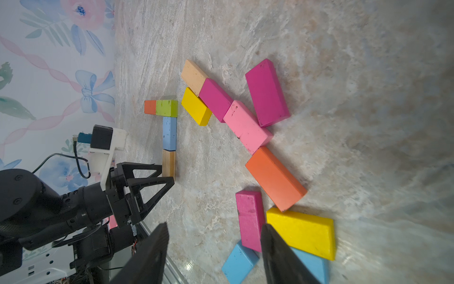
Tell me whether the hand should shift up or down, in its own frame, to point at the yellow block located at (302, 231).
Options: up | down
down
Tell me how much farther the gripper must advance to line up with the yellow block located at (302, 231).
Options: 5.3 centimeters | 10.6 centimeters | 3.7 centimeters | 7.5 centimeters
3.7 centimeters
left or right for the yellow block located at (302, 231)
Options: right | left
right
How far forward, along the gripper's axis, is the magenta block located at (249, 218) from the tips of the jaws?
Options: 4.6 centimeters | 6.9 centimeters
6.9 centimeters
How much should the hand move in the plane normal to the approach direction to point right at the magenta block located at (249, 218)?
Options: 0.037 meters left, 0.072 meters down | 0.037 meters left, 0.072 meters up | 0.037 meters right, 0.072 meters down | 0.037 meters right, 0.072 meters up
0.037 meters right, 0.072 meters down
